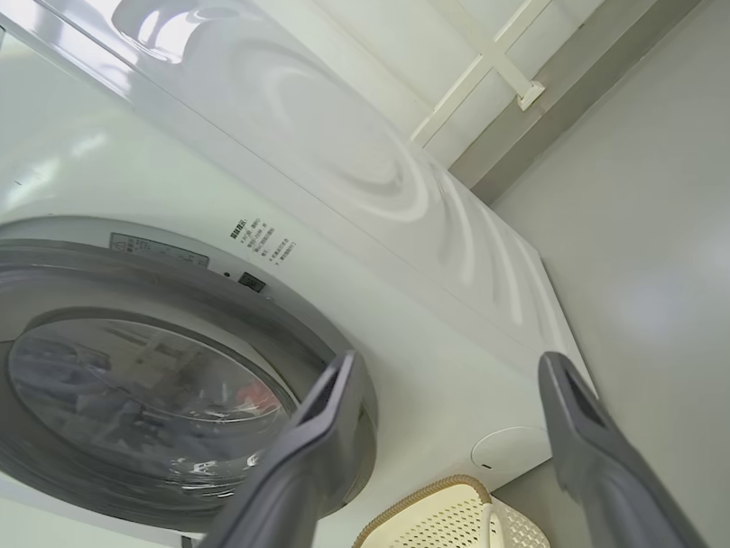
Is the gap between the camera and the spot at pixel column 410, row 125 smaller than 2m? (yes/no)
yes
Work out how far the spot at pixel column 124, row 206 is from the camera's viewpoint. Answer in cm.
37.7cm
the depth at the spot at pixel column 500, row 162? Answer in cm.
105.2cm
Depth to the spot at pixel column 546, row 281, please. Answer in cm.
69.8cm
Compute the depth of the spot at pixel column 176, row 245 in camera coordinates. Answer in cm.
39.8cm
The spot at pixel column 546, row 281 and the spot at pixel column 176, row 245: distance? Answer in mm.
547mm
